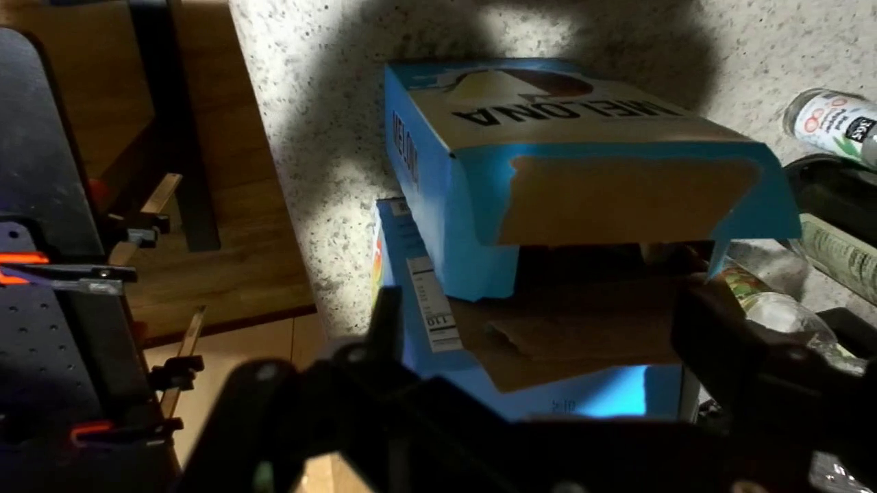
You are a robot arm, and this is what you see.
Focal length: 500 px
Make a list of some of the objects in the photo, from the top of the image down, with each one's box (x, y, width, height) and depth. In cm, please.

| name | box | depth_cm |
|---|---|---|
| blue cardboard box | [385, 59, 415, 242] | 17.7 |
| clear plastic bottle | [783, 88, 94, 82] | 41.1 |
| dark glass bottle | [785, 155, 92, 150] | 44.9 |
| blue cardboard box | [372, 199, 319, 221] | 24.8 |
| black orange clamp | [0, 252, 136, 44] | 44.5 |
| clear plastic bottle | [719, 258, 148, 117] | 41.3 |
| black orange clamp | [69, 418, 114, 30] | 55.4 |

